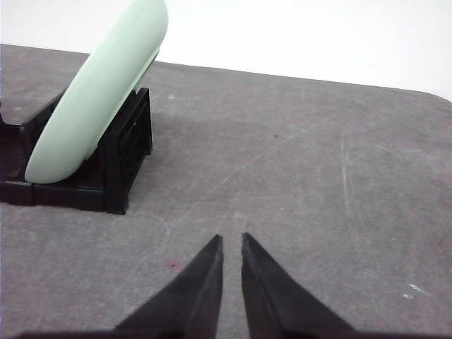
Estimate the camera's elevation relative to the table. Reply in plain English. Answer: The camera is at 8.2 in.
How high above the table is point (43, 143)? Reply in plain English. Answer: It's 3.5 in up.
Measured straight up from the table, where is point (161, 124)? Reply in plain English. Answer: It's 0.0 in up.
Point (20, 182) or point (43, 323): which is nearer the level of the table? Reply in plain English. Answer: It's point (43, 323).
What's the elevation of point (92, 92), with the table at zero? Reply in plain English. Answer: It's 4.9 in up.
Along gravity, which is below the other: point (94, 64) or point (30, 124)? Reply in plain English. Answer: Point (30, 124) is lower.
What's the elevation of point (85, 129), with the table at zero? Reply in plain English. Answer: Its height is 3.7 in.
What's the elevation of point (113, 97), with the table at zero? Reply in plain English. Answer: Its height is 4.6 in.
